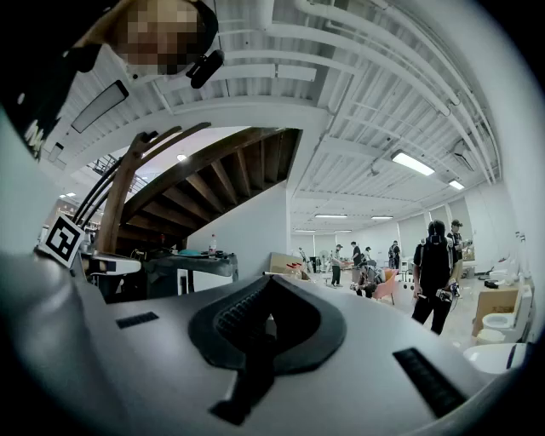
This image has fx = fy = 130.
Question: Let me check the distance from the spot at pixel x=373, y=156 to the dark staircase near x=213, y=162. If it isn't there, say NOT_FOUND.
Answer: about 2.05 metres

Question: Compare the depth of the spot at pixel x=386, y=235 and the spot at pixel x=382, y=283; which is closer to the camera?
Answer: the spot at pixel x=382, y=283

